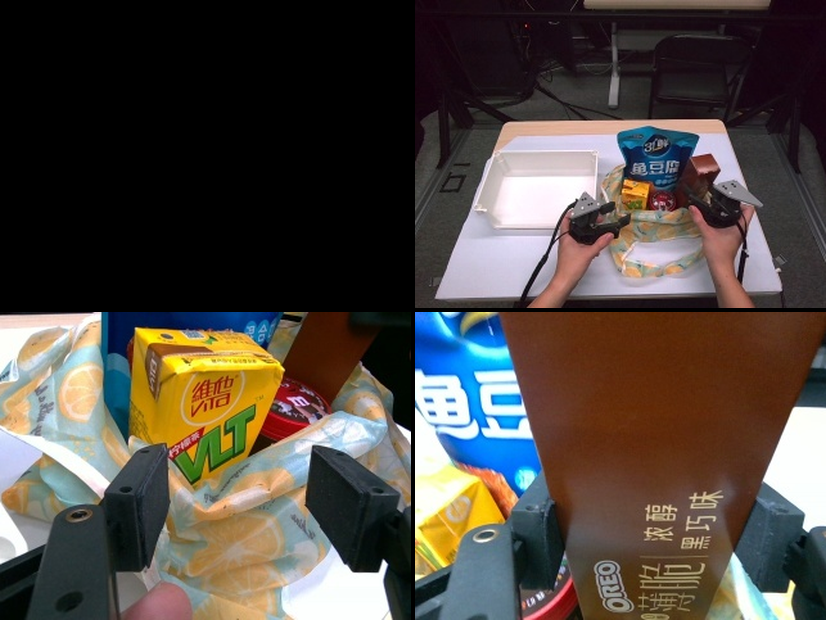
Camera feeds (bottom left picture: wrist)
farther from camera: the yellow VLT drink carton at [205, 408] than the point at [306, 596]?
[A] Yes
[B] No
[B]
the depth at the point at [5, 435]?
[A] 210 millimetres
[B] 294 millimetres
[A]
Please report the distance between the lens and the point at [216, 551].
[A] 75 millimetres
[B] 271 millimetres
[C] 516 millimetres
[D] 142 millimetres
[D]
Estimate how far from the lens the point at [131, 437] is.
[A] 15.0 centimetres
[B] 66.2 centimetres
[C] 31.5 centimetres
[A]
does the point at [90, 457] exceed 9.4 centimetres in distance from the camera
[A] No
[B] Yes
[B]
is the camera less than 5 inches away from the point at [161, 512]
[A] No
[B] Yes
[B]
